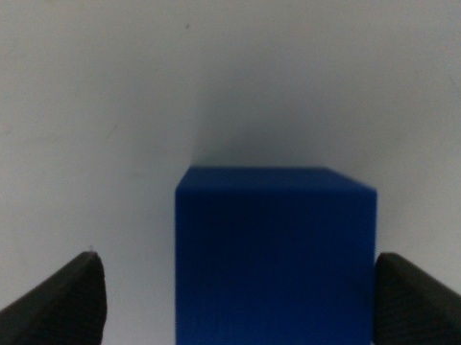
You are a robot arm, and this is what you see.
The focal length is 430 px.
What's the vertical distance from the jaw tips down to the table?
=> The tips are 4.2cm up.
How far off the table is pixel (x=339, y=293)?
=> Its height is 5.2cm.
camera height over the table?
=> The camera is at 15.8cm.
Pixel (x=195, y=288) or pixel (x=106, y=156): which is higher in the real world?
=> Pixel (x=195, y=288) is higher.
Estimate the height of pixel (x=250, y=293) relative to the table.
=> It's 5.1cm up.
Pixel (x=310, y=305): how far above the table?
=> It's 5.2cm up.
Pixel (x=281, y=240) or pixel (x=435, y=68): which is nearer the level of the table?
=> It's pixel (x=435, y=68).
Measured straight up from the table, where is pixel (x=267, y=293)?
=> It's 5.2cm up.
